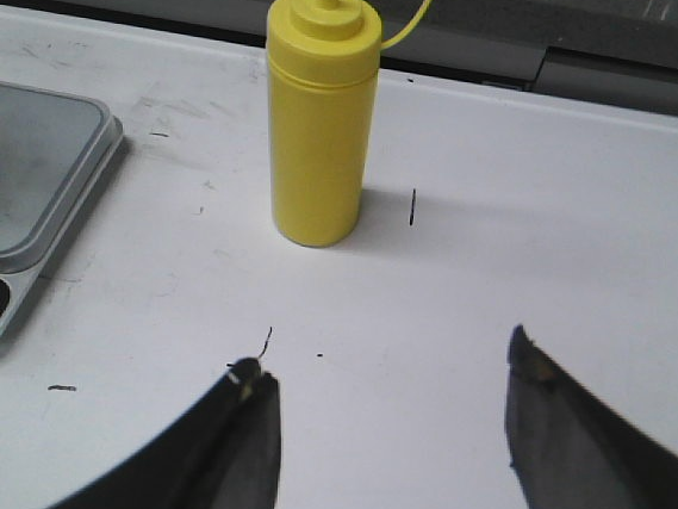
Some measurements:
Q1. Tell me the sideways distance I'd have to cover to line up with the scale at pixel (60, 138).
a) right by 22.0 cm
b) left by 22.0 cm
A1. b

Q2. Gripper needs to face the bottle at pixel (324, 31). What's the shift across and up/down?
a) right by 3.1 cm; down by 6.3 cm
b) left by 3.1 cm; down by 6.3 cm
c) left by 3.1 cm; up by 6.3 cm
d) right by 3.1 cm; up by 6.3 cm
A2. c

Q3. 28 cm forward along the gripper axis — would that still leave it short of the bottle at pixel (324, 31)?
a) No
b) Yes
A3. a

